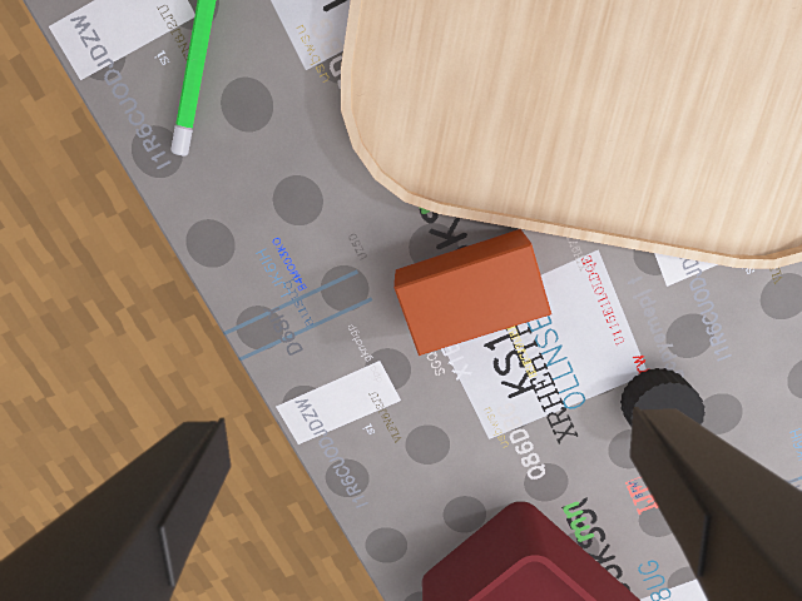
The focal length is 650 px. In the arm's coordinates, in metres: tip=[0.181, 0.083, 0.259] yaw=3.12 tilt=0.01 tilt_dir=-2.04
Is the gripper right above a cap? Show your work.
Cap: at (662, 395)
Spot straight below the gripper: (418, 226)
Offset right in the image ≈ 0.129 m
Offset up in the image ≈ -0.094 m
Image right, in the arm's axes = (cos(yaw), sin(yaw)) = (cos(3.12), sin(3.12)) = (-1.000, 0.022)
Image up, in the arm's axes = (-sin(yaw), cos(yaw)) = (-0.022, -1.000)
Move = offset right × image right + offset up × image up = 0.129 × (-1.000, 0.022) + (-0.094) × (-0.022, -1.000) = (-0.127, 0.097) m
New position = tip + move = (0.181, 0.083) + (-0.127, 0.097) = (0.054, 0.180) m
Distance to move = √((-0.127)² + 0.097²) = 0.160 m
Lined up (within 0.02 m)? 0.160 ≥ 0.02, so no
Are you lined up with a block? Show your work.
Block: at (471, 292)
Spot straight below the gripper: (418, 226)
Offset right in the image ≈ 0.026 m
Offset up in the image ≈ -0.027 m
Image right, in the arm's axes = (cos(yaw), sin(yaw)) = (cos(3.12), sin(3.12)) = (-1.000, 0.022)
Image up, in the arm's axes = (-sin(yaw), cos(yaw)) = (-0.022, -1.000)
Move = offset right × image right + offset up × image up = 0.026 × (-1.000, 0.022) + (-0.027) × (-0.022, -1.000) = (-0.025, 0.028) m
New position = tip + move = (0.181, 0.083) + (-0.025, 0.028) = (0.156, 0.111) m
Distance to move = √((-0.025)² + 0.028²) = 0.038 m
Lined up (within 0.02 m)? 0.038 ≥ 0.02, so no
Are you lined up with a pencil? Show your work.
Pencil: at (193, 77)
Spot straight below the gripper: (418, 226)
Offset right in the image ≈ -0.106 m
Offset up in the image ≈ 0.080 m
Image right, in the arm's axes = (cos(yaw), sin(yaw)) = (cos(3.12), sin(3.12)) = (-1.000, 0.022)
Image up, in the arm's axes = (-sin(yaw), cos(yaw)) = (-0.022, -1.000)
Move = offset right × image right + offset up × image up = -0.106 × (-1.000, 0.022) + 0.080 × (-0.022, -1.000) = (0.104, -0.082) m
New position = tip + move = (0.181, 0.083) + (0.104, -0.082) = (0.285, 0.001) m
Distance to move = √(0.104² + (-0.082)²) = 0.132 m
Lined up (within 0.02 m)? 0.132 ≥ 0.02, so no
